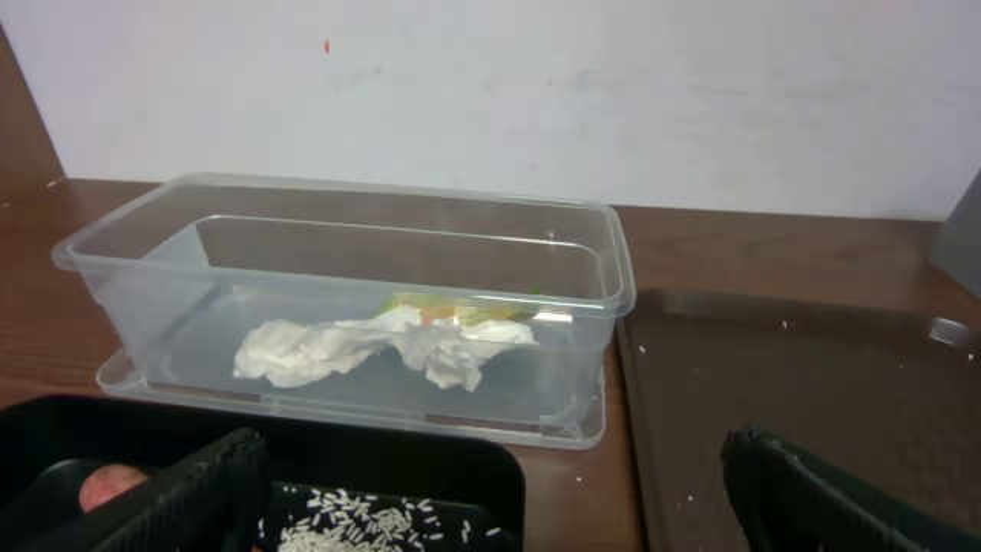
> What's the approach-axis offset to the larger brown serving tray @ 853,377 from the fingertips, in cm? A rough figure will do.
Looks like 22 cm.
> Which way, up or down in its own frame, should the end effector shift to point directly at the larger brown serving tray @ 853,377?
You'd move down.
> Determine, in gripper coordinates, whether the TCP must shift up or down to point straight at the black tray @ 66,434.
It's down in the gripper's frame.
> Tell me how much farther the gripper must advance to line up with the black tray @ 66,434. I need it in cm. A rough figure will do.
Looks like 13 cm.
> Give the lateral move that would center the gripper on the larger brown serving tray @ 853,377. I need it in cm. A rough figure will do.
Roughly 26 cm to the right.
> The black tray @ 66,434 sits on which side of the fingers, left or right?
Looks like left.
